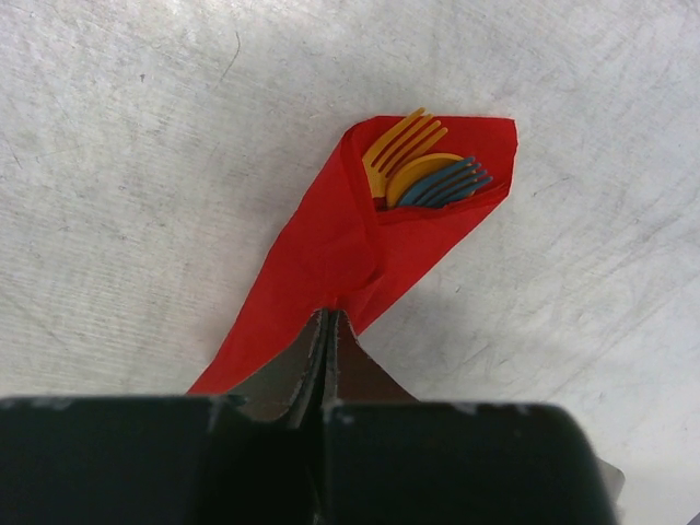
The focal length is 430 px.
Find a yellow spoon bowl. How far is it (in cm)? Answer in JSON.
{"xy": [427, 164], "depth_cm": 21.2}
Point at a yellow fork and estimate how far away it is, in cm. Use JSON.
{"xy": [383, 161], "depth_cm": 20.9}
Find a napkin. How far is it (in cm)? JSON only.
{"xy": [348, 256], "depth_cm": 22.0}
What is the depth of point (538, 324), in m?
0.281
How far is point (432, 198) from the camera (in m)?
0.220
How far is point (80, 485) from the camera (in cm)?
2.9
